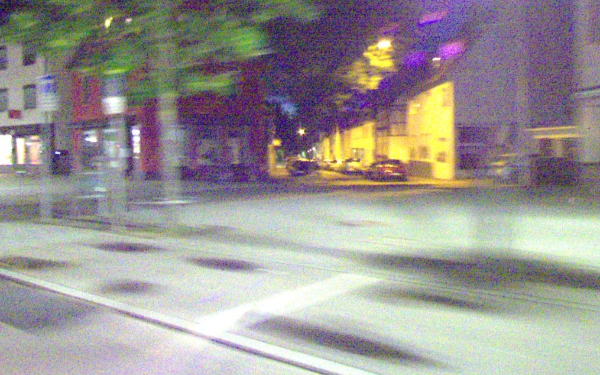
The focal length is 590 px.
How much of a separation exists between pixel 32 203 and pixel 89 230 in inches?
292

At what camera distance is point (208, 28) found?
1139 centimetres

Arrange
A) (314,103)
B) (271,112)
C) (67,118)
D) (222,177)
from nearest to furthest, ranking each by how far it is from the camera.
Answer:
1. (222,177)
2. (314,103)
3. (67,118)
4. (271,112)

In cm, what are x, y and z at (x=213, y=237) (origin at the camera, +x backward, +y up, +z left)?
(-965, -78, 139)

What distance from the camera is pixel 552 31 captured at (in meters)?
34.8

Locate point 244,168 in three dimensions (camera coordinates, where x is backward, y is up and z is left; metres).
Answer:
(-33.35, 1.08, 3.11)

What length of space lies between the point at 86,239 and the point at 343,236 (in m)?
4.22

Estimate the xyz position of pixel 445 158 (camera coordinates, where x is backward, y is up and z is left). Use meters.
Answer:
(-36.64, 1.80, -9.10)

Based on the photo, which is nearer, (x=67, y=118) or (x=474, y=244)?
(x=474, y=244)

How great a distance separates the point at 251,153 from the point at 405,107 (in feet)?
84.5

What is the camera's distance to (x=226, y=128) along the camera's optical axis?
32490mm

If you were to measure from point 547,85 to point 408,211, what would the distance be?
26822mm

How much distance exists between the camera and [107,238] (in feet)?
32.4

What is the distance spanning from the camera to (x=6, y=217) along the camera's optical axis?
1353cm

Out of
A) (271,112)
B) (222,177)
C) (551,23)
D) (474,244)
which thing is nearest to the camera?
(474,244)

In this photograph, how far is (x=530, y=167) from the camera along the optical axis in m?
24.5

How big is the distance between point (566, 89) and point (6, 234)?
3303 cm

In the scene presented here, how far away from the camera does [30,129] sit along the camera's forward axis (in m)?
37.4

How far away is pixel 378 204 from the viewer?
559 inches

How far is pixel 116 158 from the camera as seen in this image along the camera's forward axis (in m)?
11.3

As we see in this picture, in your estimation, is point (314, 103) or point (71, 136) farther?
point (71, 136)

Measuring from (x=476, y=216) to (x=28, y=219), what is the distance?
9.45 m

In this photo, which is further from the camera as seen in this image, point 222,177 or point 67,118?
point 67,118
